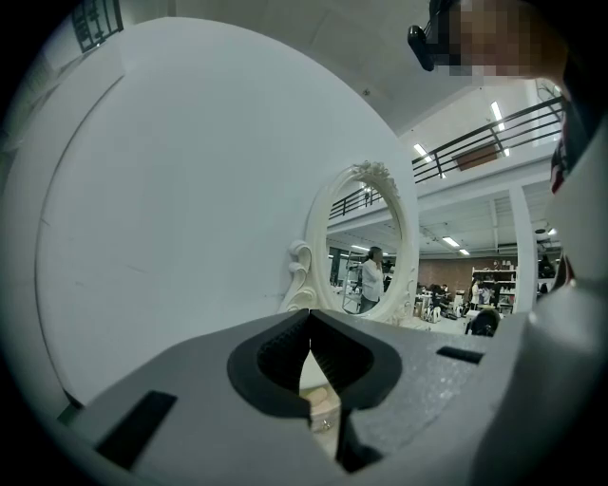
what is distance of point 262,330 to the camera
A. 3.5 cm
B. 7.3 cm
B. 7.3 cm
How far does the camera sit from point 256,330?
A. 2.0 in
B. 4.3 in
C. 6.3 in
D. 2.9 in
D. 2.9 in
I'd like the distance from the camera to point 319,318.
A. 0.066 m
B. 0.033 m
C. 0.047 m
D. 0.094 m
D. 0.094 m
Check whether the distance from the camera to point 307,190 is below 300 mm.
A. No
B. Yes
A. No
